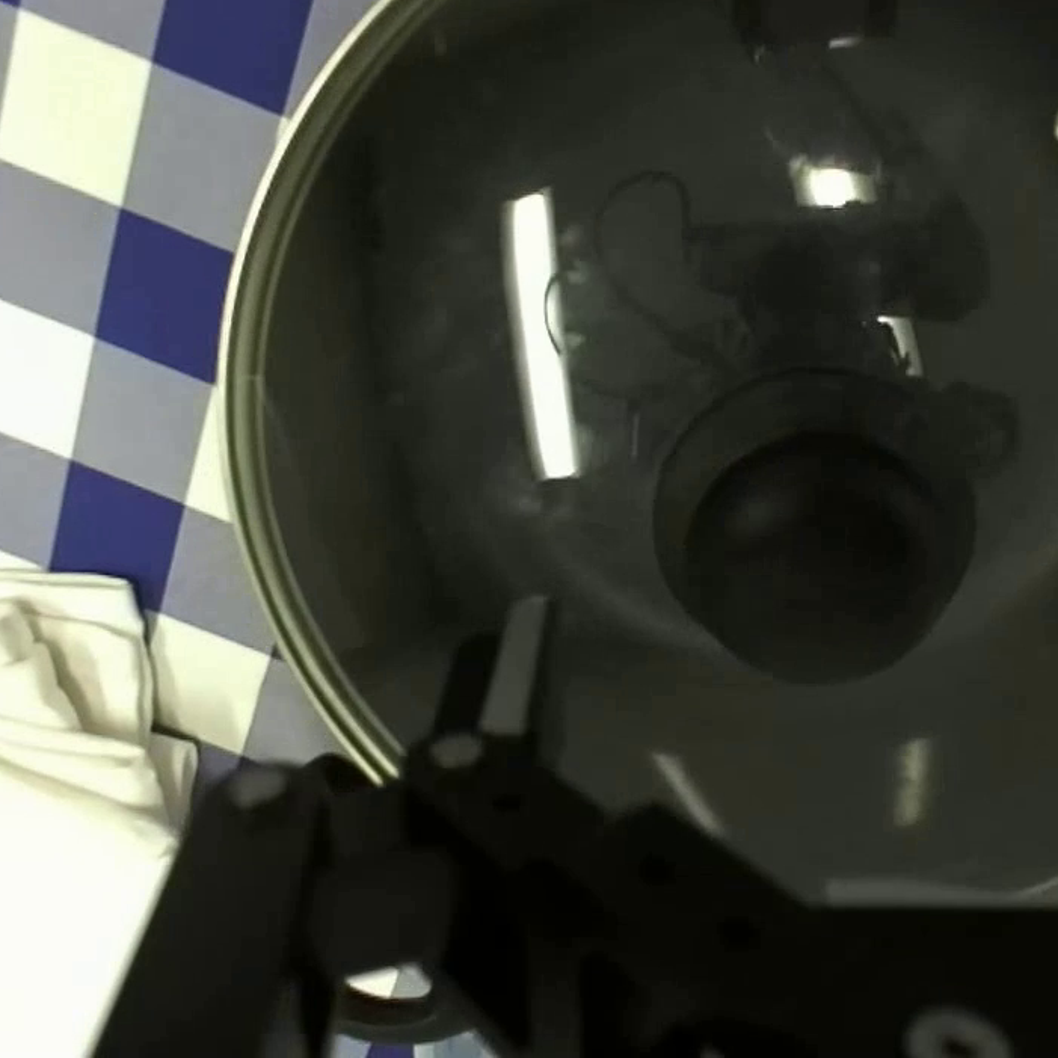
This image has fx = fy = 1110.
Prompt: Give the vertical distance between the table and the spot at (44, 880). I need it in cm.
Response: 4.5 centimetres

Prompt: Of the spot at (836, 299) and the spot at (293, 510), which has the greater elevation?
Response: The spot at (293, 510)

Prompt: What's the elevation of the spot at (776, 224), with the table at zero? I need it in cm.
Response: 1.7 centimetres

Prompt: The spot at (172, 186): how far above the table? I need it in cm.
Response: 0.0 centimetres

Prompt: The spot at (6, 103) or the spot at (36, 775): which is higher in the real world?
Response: The spot at (36, 775)

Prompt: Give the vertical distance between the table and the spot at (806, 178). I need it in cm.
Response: 1.7 centimetres

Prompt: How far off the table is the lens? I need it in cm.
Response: 32.7 centimetres

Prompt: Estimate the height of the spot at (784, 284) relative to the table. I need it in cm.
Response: 1.7 centimetres

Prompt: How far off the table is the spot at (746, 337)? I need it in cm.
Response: 1.8 centimetres

